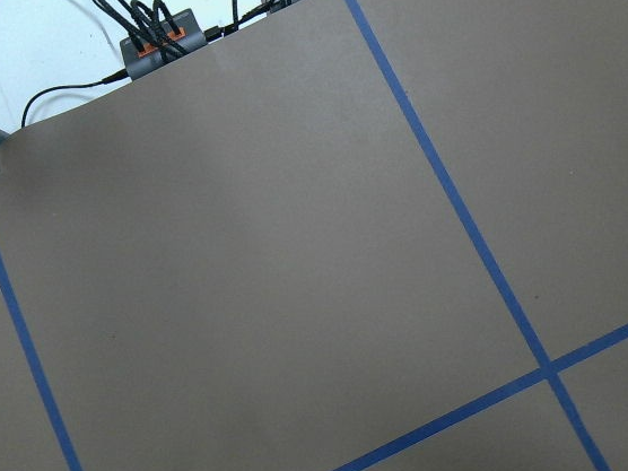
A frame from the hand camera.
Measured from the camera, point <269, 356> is 44.6 centimeters away.
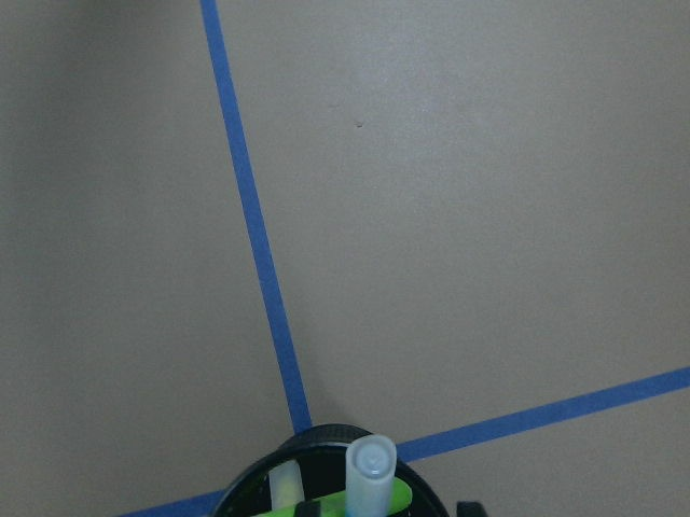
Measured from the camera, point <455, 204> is 28.8 centimeters away.
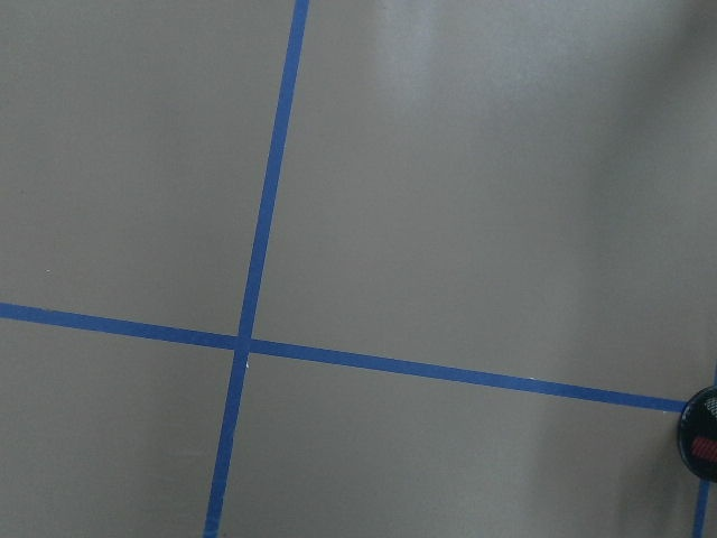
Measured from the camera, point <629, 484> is 43.1 centimeters away.
